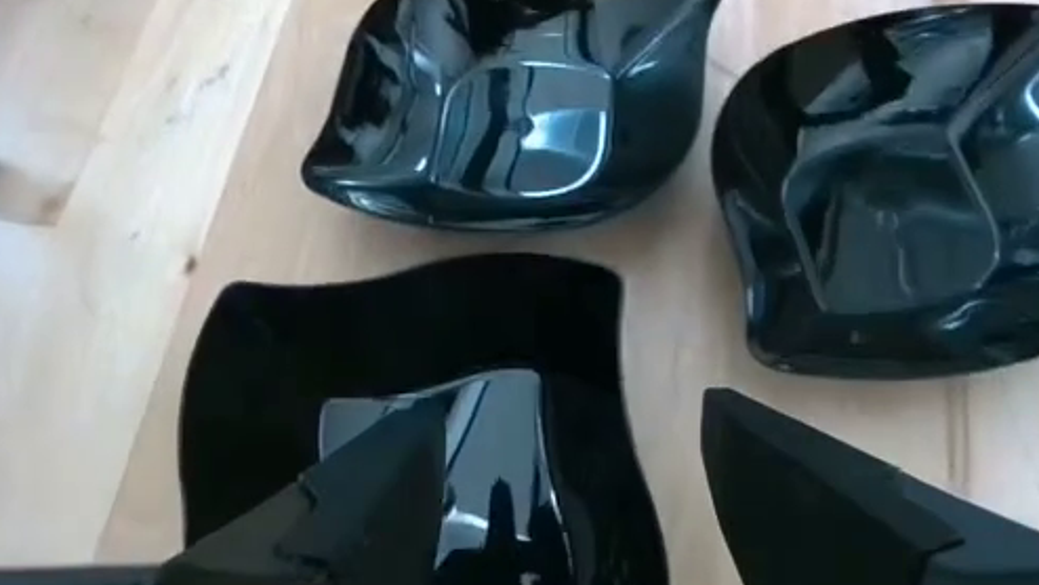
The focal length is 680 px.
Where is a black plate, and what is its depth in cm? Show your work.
Position in the image: (941, 184)
Endpoints: (902, 13), (980, 369)
Apparent span = √((980 - 902)² + (369 - 13)²) = 364 px
Real span ≈ 8.1 cm
Distance = focal length × real span / apparent span = 680 × 8.1 / 364 = 15.1 cm
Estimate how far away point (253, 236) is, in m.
0.186
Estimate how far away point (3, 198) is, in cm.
19.9
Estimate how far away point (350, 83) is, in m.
0.171
